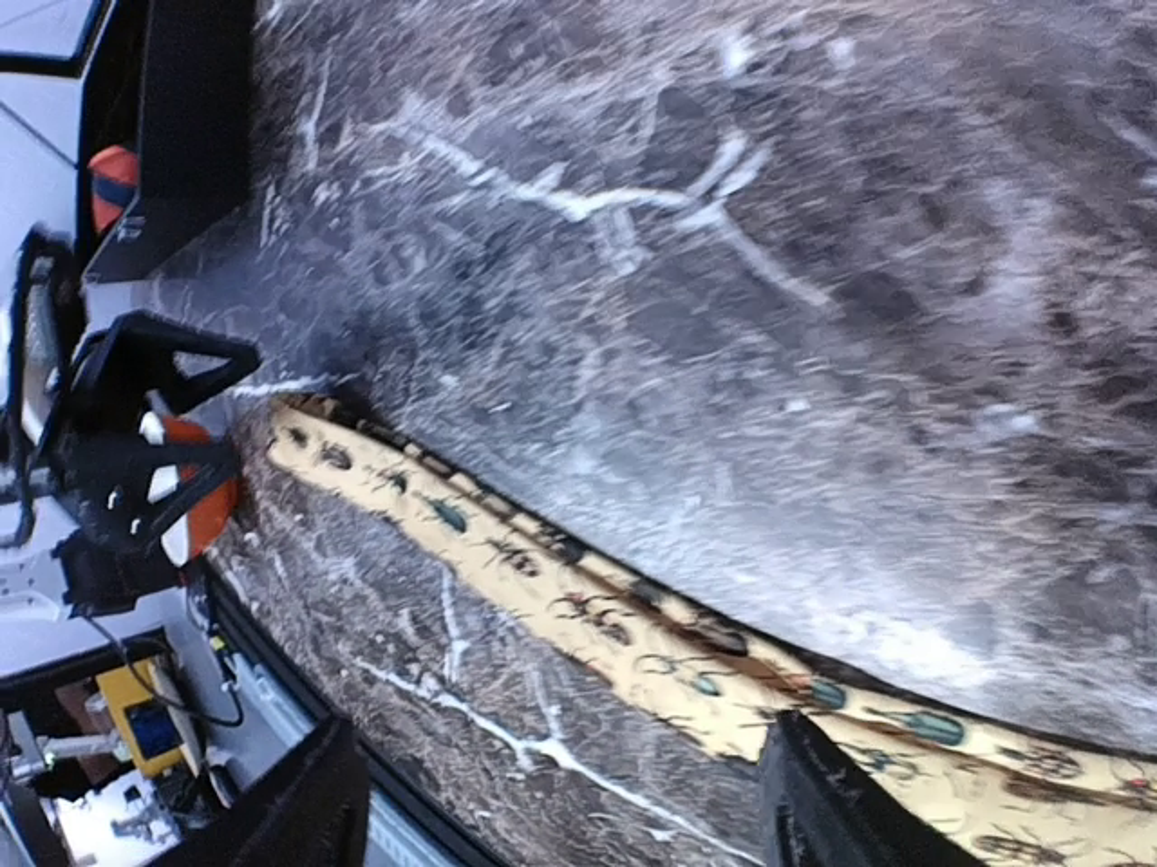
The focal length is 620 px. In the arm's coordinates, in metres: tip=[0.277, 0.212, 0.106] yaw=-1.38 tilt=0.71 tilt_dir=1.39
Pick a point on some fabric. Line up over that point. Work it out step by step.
Fabric: pixel (1022, 799)
Spot straight below the gripper: (777, 562)
Gap right in the image: about 0.090 m
Gap up in the image: about -0.053 m
Image right, in the arm's axes = (cos(yaw), sin(yaw)) = (cos(-1.38), sin(-1.38)) = (0.190, -0.982)
Image up, in the arm's axes = (-sin(yaw), cos(yaw)) = (0.982, 0.190)
Move = gap right * image right + gap up * image up = 0.090 * (0.190, -0.982) + (-0.053) * (0.982, 0.190) = (-0.035, -0.098) m
New position = tip + move = (0.277, 0.212) + (-0.035, -0.098) = (0.242, 0.114) m
Length of the move = sqrt((-0.035)^2 + (-0.098)^2) = 0.104 m
Lined up before the move (within 0.02 m)? 0.104 >= 0.02, so no
